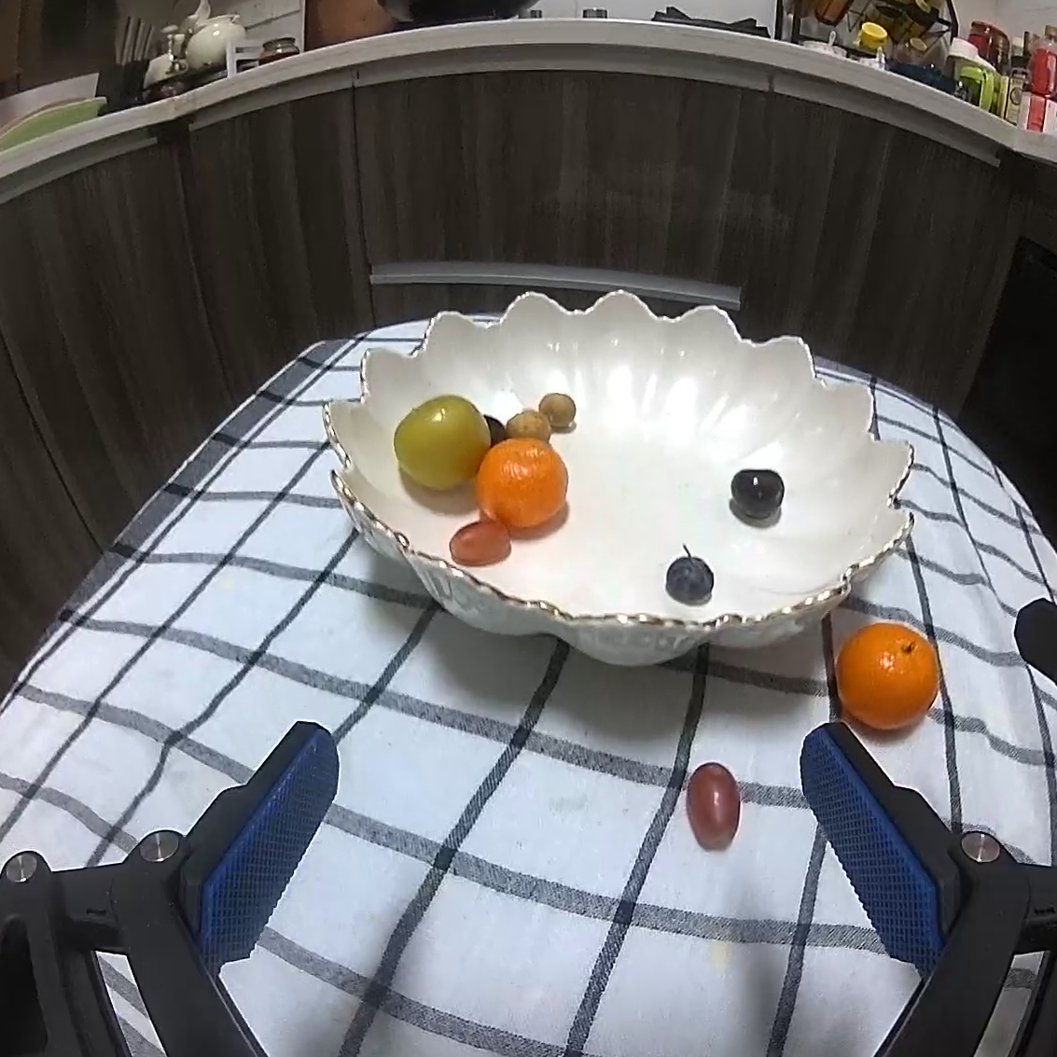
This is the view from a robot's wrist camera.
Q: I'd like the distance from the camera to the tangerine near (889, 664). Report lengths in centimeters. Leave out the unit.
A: 19.6
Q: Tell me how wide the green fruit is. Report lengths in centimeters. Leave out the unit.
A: 4.7
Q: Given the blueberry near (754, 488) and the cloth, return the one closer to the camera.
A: cloth
